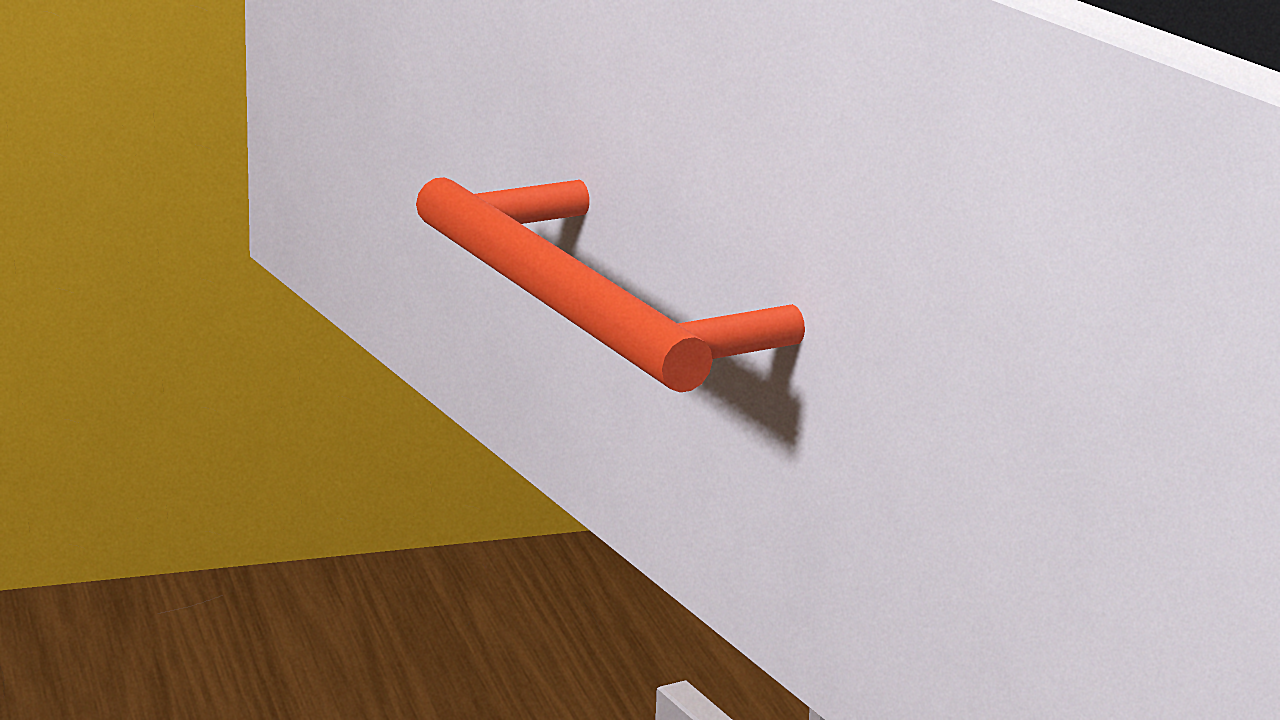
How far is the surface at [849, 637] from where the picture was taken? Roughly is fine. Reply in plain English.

Depth: 51 centimeters.

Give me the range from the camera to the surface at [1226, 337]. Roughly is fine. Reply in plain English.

The surface at [1226, 337] sits about 40 centimeters away.

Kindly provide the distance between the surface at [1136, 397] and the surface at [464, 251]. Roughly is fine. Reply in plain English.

That's roughly 25 centimeters.

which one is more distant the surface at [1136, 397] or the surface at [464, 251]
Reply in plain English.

The surface at [464, 251] is the more distant one.

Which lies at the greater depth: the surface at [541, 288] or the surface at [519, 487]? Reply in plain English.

The surface at [519, 487] is further.

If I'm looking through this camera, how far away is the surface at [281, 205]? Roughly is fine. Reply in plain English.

The surface at [281, 205] sits about 74 centimeters away.

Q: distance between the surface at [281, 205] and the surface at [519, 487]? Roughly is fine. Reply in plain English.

My estimate is 65 centimeters.

